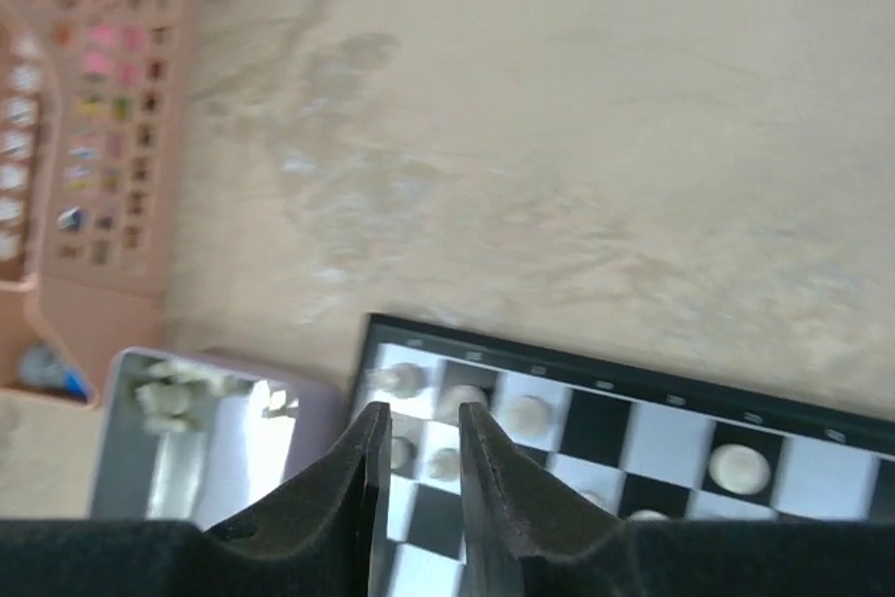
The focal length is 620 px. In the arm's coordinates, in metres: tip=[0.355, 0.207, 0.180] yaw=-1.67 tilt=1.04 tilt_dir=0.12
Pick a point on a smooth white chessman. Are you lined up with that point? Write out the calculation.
Smooth white chessman: at (739, 468)
Where the gripper would land, going straight down: (534, 414)
Error right in the image ≈ 0.086 m
Error up in the image ≈ -0.023 m
Image right, in the arm's axes = (cos(yaw), sin(yaw)) = (cos(-1.67), sin(-1.67)) = (-0.099, -0.995)
Image up, in the arm's axes = (-sin(yaw), cos(yaw)) = (0.995, -0.099)
Move = error right * image right + error up * image up = 0.086 * (-0.099, -0.995) + (-0.023) * (0.995, -0.099) = (-0.031, -0.083) m
Goal = tip + move = (0.355, 0.207) + (-0.031, -0.083) = (0.324, 0.124) m
Length of the move = sqrt((-0.031)^2 + (-0.083)^2) = 0.089 m
Lined up (within 0.02 m)? 0.089 >= 0.02, so no
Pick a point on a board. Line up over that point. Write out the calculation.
Board: at (647, 437)
Where the gripper would land, going straight down: (534, 414)
Error right in the image ≈ 0.049 m
Error up in the image ≈ -0.010 m
Image right, in the arm's axes = (cos(yaw), sin(yaw)) = (cos(-1.67), sin(-1.67)) = (-0.099, -0.995)
Image up, in the arm's axes = (-sin(yaw), cos(yaw)) = (0.995, -0.099)
Move = error right * image right + error up * image up = 0.049 * (-0.099, -0.995) + (-0.010) * (0.995, -0.099) = (-0.015, -0.048) m
Goal = tip + move = (0.355, 0.207) + (-0.015, -0.048) = (0.340, 0.159) m
Length of the move = sqrt((-0.015)^2 + (-0.048)^2) = 0.050 m
Lined up to begin with (within 0.02 m)? 0.050 >= 0.02, so no
